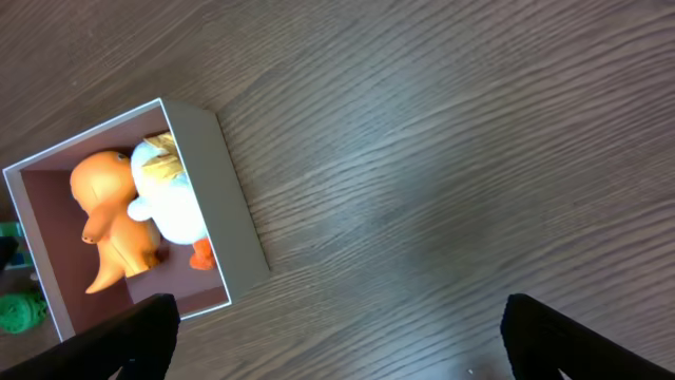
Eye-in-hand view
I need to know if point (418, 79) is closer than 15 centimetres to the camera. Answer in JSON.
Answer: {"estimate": false}
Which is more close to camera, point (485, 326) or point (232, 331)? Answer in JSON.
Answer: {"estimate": "point (485, 326)"}
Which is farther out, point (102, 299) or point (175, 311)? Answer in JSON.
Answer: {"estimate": "point (102, 299)"}
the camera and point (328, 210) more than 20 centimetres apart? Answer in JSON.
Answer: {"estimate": true}
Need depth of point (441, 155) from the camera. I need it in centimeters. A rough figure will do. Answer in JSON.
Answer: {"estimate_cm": 34}
